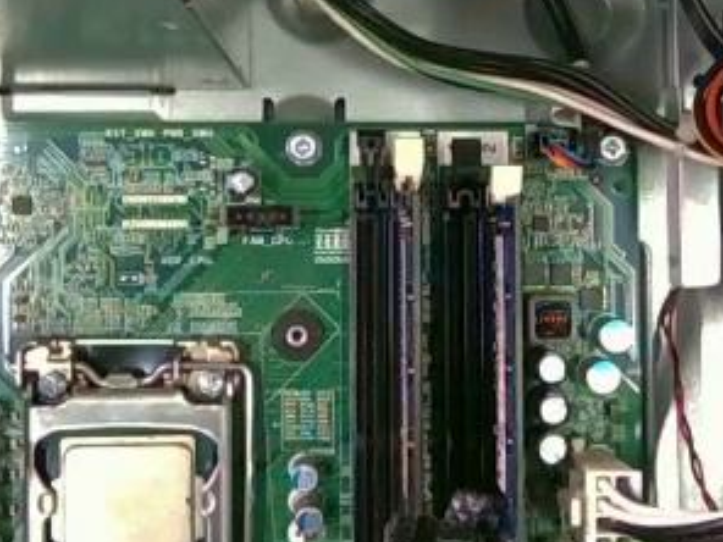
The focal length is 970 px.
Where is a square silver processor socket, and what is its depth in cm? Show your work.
Position in the image: (125, 526)
Edges: (59, 512), (195, 507)
Size in the image = sqrt((195 - 59)^2 + (512 - 507)^2) = 136 px
Actual size ≈ 3.0 cm
Depth = focal length * actual size / size in the image = 970 * 3.0 / 136 = 21.4 cm
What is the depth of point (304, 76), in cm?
23.7
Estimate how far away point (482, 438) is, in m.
0.21
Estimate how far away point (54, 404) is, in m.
0.22
